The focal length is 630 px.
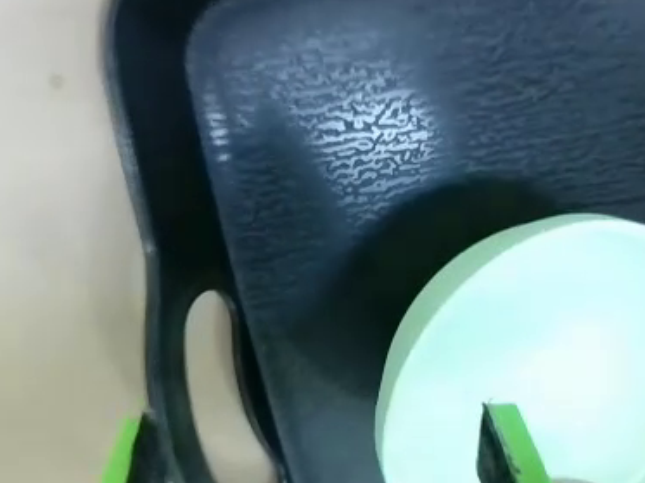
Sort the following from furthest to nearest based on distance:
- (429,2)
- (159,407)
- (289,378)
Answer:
(289,378) > (429,2) > (159,407)

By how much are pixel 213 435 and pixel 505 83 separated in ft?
0.507

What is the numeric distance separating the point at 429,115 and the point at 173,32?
0.083 metres

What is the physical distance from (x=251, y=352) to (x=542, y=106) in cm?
12.7

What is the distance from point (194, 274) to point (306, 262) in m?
0.038

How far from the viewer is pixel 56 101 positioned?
0.174 m

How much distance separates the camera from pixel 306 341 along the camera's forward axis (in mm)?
205

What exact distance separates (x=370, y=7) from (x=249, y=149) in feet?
0.187

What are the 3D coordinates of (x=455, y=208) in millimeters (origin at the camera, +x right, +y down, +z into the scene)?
(44, -11, 203)

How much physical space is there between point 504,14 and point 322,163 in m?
0.078

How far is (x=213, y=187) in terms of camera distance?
0.187 metres

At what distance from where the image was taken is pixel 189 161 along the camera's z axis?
0.177m

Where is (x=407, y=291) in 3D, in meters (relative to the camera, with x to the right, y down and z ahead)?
(0.028, 0.017, 0.207)

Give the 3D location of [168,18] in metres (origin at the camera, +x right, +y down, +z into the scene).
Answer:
(-0.043, -0.062, 0.164)

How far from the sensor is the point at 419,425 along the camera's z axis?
0.171 meters

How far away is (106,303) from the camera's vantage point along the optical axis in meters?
0.192

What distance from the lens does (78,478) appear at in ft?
0.672

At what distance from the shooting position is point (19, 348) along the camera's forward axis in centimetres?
19.0

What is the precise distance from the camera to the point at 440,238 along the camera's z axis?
8.06 inches

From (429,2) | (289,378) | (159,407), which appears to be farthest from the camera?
(289,378)

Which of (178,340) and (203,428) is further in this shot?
(203,428)

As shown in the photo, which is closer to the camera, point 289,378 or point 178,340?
point 178,340
